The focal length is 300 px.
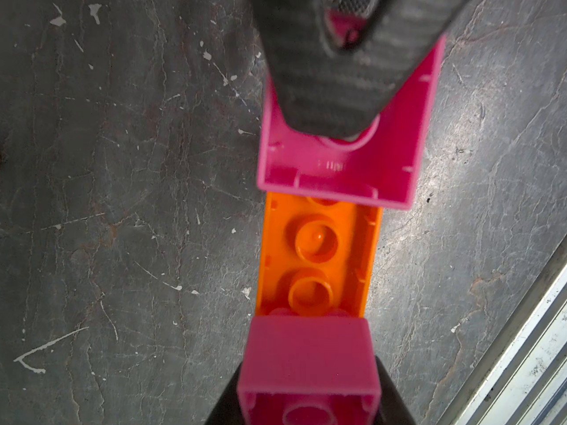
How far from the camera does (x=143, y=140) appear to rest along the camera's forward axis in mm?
208

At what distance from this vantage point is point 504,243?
203 mm

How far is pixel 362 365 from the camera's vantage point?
0.067m

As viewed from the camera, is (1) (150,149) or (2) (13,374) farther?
(2) (13,374)

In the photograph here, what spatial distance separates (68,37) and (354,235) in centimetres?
22.1

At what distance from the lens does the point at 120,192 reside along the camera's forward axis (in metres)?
0.217

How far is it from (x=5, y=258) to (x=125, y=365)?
0.371 ft

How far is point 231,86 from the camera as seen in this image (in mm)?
196

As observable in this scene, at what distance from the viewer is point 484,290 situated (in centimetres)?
21.2

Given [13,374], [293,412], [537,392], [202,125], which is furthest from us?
[13,374]

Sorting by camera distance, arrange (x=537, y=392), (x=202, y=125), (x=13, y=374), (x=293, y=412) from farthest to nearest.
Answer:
(x=13, y=374) > (x=537, y=392) > (x=202, y=125) > (x=293, y=412)

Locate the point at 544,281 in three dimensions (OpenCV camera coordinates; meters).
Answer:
(0.196, 0.049, 0.207)

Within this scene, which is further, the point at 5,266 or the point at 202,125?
the point at 5,266

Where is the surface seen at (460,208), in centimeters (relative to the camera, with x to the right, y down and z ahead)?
(12.6, -0.3, 20.0)

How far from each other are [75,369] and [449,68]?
1.136 feet

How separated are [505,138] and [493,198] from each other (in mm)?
39

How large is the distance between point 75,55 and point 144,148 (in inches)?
2.57

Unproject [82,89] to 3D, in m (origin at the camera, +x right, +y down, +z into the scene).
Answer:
(-0.129, -0.075, 0.204)

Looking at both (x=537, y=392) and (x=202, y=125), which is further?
(x=537, y=392)

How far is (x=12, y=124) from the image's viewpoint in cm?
21.3

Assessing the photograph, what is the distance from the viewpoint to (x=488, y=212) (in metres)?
0.199

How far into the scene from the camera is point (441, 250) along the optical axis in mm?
208

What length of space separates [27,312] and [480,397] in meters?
0.362
